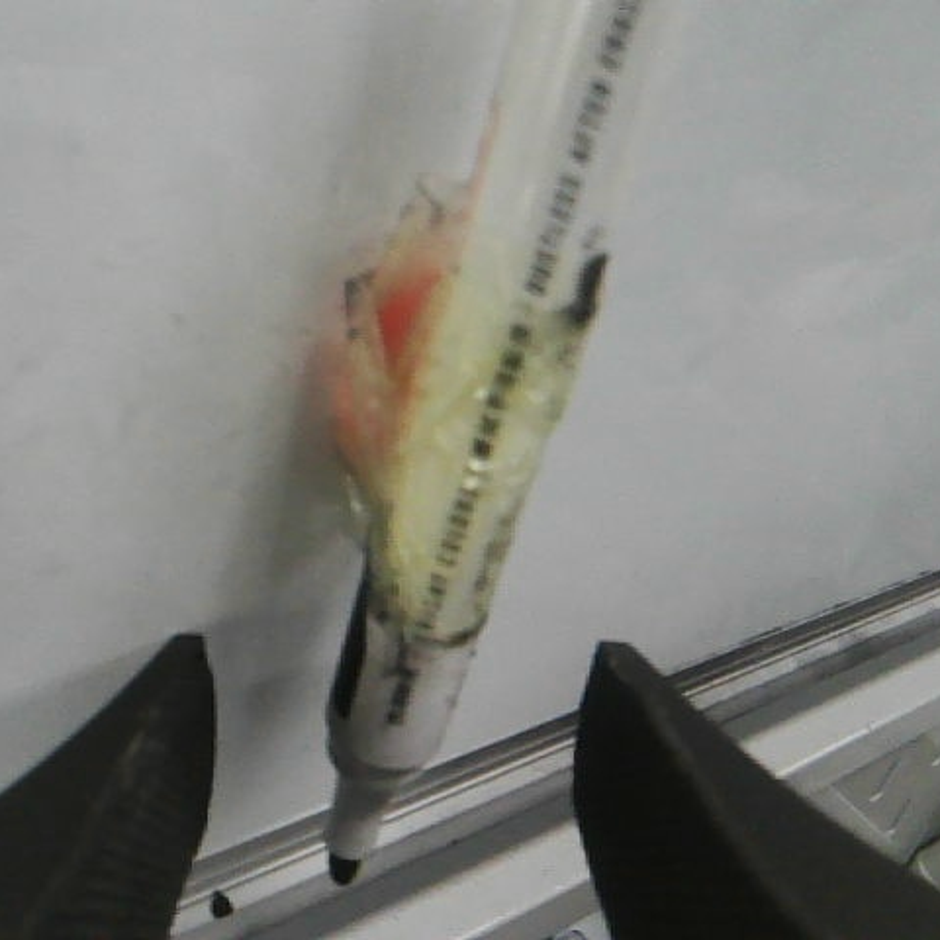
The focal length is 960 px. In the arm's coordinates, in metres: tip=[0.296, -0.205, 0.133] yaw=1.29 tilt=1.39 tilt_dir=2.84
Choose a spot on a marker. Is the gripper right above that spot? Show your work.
Marker: at (459, 490)
Where the gripper would land: (397, 705)
Offset right in the image ≈ 0.001 m
Offset up in the image ≈ -0.001 m
Image right, in the arm's axes = (cos(yaw), sin(yaw)) = (cos(1.29), sin(1.29)) = (0.277, 0.961)
Image up, in the arm's axes = (-sin(yaw), cos(yaw)) = (-0.961, 0.277)
Move = offset right × image right + offset up × image up = 0.001 × (0.277, 0.961) + (-0.001) × (-0.961, 0.277) = (0.001, 0.001) m
Target = tip + move = (0.296, -0.205) + (0.001, 0.001) = (0.297, -0.204) m
Distance to move = √(0.001² + 0.001²) = 0.001 m
Lined up (within 0.02 m)? 0.001 < 0.02, so yes
